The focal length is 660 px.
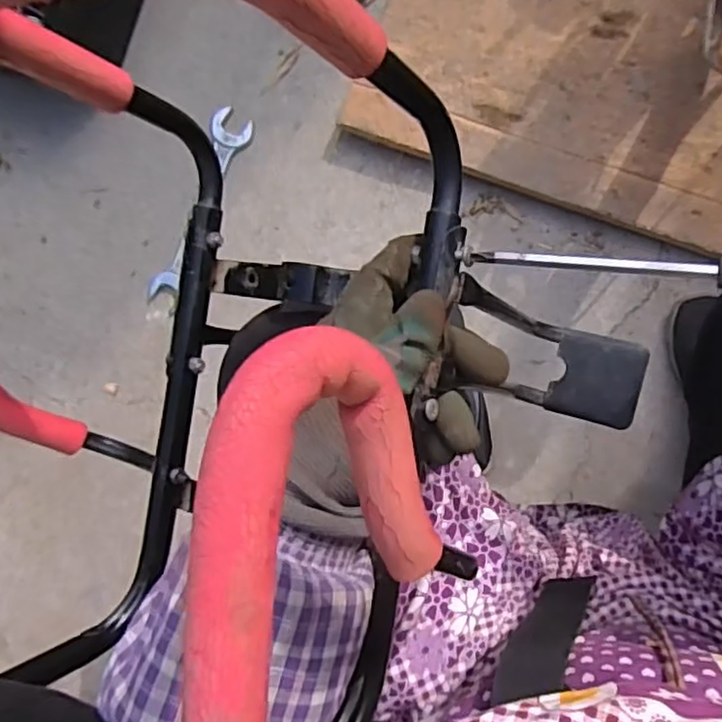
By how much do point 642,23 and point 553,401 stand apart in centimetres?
60.4

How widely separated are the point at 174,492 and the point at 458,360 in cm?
22.6

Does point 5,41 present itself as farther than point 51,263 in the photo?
No

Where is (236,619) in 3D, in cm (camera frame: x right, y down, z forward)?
(-3.0, 6.6, 16.9)

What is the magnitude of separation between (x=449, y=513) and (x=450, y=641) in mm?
78

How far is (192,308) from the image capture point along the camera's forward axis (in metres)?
0.450

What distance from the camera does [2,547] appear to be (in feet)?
3.127

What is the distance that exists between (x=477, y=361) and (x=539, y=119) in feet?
2.020

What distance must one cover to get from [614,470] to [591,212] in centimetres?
32.7

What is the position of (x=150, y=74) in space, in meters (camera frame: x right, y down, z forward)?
(-0.281, -0.393, 0.969)

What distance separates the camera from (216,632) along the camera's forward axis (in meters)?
0.169

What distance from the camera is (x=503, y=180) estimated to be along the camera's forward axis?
840mm

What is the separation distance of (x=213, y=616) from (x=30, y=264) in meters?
0.969

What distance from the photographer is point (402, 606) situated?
15.14 inches

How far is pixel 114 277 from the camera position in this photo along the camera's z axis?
3.170 feet

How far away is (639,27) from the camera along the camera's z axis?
83.3cm

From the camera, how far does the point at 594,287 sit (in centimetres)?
83.3

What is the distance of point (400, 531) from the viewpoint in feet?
0.754

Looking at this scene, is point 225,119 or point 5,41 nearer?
point 5,41

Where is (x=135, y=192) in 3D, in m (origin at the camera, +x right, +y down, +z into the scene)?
(-0.302, -0.230, 0.964)
